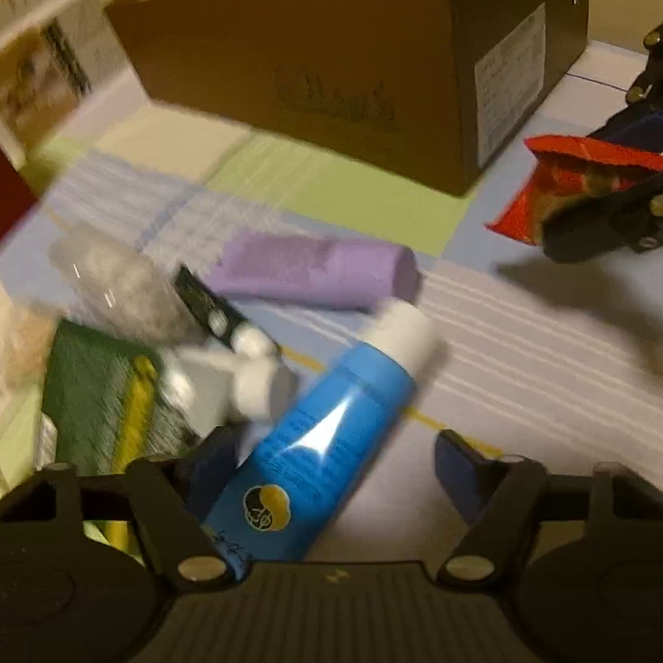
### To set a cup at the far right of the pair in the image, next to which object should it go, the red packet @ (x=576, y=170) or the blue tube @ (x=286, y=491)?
the red packet

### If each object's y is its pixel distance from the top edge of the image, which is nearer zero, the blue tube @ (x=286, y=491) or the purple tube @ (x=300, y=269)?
the purple tube

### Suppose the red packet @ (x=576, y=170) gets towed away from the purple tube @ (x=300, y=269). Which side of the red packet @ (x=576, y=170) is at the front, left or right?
right

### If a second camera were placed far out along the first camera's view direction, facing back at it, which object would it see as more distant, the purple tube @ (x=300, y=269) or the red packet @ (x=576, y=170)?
the red packet

